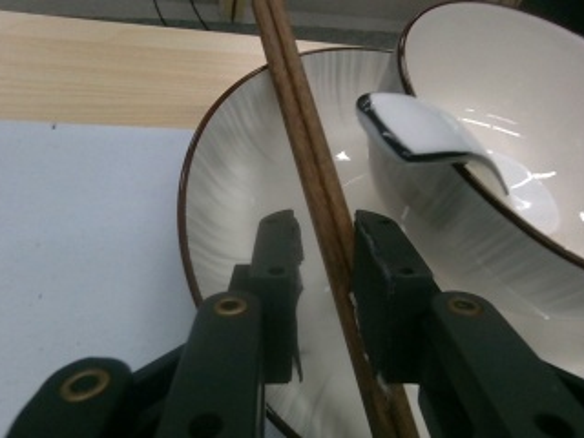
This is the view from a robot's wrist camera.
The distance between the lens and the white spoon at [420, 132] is 0.07 m.
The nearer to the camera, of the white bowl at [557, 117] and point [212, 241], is point [212, 241].
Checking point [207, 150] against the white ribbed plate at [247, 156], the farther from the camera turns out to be the white ribbed plate at [247, 156].
